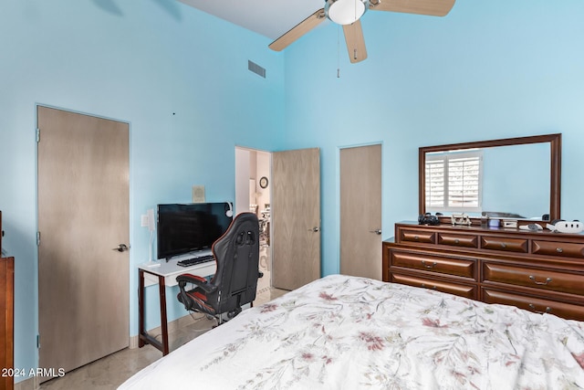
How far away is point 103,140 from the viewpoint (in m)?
2.44

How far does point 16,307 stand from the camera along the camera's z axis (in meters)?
1.97

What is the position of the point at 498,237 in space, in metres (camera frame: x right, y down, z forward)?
(1.79, 0.36, 2.44)

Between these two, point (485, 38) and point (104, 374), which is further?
point (485, 38)

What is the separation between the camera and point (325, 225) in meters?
3.96

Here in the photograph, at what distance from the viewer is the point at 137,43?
264 centimetres

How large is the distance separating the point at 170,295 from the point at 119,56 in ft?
7.70

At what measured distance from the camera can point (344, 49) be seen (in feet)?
12.0

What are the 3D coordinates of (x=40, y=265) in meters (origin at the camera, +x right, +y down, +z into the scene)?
(-1.88, 0.53, 2.10)

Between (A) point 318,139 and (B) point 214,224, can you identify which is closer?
(B) point 214,224

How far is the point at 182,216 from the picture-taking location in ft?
9.42

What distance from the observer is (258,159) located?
923 centimetres

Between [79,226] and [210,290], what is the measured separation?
121 centimetres

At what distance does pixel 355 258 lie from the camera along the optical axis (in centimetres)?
372

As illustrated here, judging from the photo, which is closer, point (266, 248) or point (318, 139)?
point (318, 139)

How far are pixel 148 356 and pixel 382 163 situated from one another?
3149 millimetres

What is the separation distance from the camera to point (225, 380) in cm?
93

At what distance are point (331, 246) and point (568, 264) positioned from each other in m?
2.36

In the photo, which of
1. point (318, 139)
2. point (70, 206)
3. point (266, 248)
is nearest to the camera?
point (70, 206)

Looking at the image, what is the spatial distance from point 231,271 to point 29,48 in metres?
2.21

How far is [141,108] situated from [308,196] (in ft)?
7.40

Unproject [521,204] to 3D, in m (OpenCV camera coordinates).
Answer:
(2.16, 0.09, 2.64)

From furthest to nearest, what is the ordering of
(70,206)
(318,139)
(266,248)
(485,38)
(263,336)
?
(266,248) > (318,139) > (485,38) > (70,206) > (263,336)
